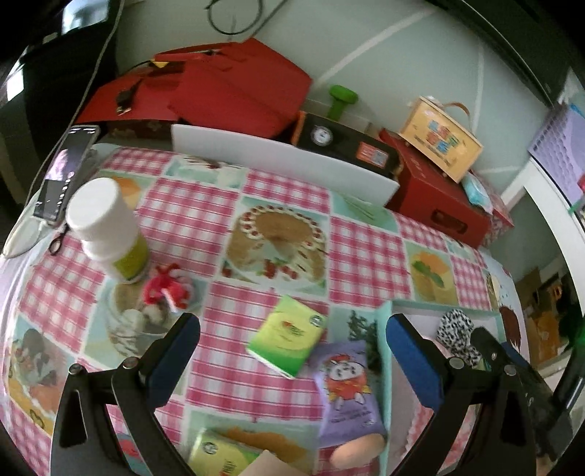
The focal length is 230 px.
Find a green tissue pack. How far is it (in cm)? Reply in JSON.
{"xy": [287, 342], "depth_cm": 17.6}
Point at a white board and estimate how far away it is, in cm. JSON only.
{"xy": [282, 161], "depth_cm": 34.0}
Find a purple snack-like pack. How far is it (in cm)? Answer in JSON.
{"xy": [347, 388], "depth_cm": 16.6}
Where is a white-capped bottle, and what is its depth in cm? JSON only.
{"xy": [106, 227], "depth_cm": 11.8}
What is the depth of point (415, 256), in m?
0.31
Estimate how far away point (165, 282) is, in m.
0.18
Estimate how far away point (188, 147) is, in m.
0.33
